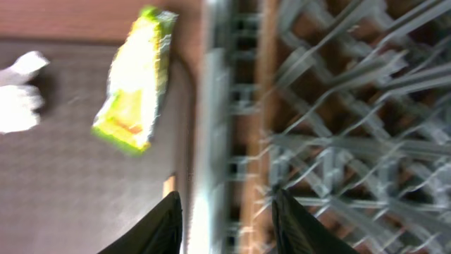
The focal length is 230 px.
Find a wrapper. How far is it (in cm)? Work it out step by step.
Position in the image: (127, 115)
Opposite edges: (110, 70), (166, 87)
Apparent size = √((166 − 110)² + (87 − 70)²) = 59 px
Real size ≈ 5.5 cm
Distance = focal length × real size / apparent size = 230 × 5.5 / 59 = 21.4 cm
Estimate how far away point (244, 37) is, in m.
0.216
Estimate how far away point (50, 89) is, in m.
0.231
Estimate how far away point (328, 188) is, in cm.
20.9
